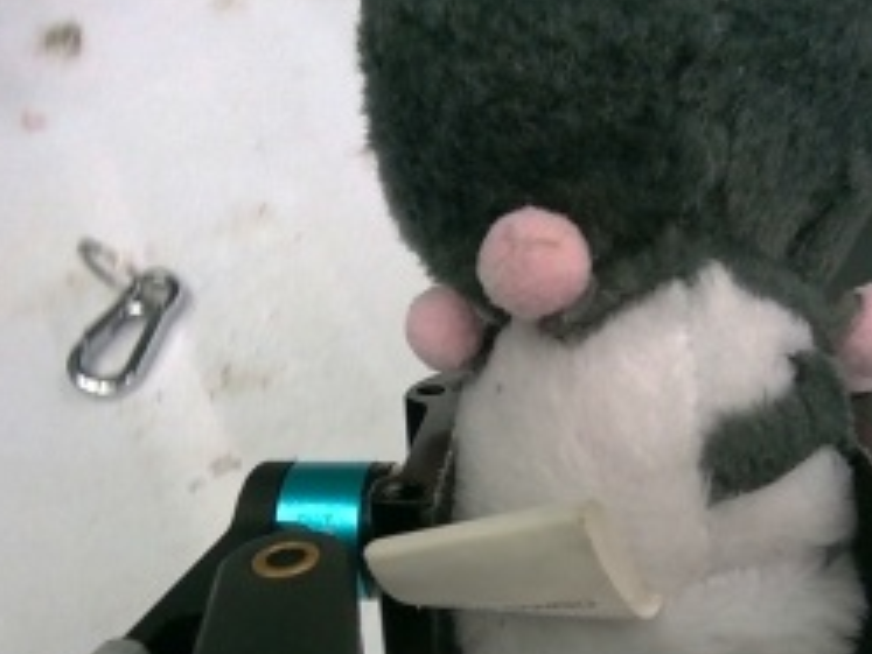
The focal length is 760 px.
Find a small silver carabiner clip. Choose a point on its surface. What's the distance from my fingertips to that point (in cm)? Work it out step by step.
Where the fingertips would meet: at (609, 441), depth ≈ 11.2 cm
Small silver carabiner clip: at (145, 306), depth ≈ 26.1 cm
Ahead = object depth - fingertip depth = 26.1 - 11.2 = 14.9 cm
Right of the fingertips ≈ -14.8 cm
Down from the fingertips ≈ -3.8 cm
Total distance = √(ahead² + right² + down²) = √(14.9² + (-14.8)² + (-3.8)²) = 21.3 cm
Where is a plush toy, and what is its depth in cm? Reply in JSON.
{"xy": [635, 127], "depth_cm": 7.1}
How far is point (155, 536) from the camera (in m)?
0.222
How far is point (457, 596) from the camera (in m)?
0.074
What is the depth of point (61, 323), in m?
0.259
